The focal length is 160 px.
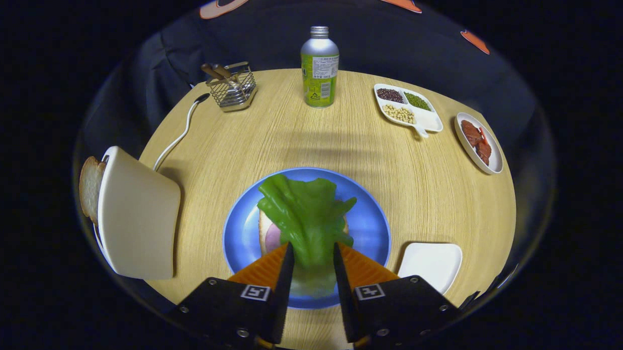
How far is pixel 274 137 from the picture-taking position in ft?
0.92

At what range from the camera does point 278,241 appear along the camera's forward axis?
167 mm

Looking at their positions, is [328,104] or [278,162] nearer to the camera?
[278,162]

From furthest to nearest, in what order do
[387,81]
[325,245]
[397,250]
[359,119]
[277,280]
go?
[387,81] > [359,119] > [397,250] > [325,245] > [277,280]

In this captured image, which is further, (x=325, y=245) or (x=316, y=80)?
(x=316, y=80)

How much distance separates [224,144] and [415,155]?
0.35 m

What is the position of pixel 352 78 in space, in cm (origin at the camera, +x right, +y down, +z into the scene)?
(11.4, -31.5, 37.8)

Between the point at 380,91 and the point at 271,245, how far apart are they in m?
0.42

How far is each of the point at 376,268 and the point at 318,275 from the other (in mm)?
64

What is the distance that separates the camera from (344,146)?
266 mm

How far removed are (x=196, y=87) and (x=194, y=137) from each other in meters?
0.37

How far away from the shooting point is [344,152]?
0.855 ft

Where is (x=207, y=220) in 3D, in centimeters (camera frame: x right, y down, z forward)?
(-16.4, 8.1, 21.2)

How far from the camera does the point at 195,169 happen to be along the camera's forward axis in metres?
0.26

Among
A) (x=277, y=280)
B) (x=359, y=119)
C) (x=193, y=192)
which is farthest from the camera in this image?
(x=359, y=119)

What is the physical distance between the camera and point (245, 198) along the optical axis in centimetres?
19.6

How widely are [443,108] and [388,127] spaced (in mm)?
265

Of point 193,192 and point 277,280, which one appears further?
point 193,192

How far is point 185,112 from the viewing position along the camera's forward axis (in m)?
0.35

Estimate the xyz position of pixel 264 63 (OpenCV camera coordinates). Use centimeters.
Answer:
(-18.5, -50.6, 48.2)

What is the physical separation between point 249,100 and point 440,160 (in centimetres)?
42.4

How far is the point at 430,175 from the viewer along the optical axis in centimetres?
23.5

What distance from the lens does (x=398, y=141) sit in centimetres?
26.9
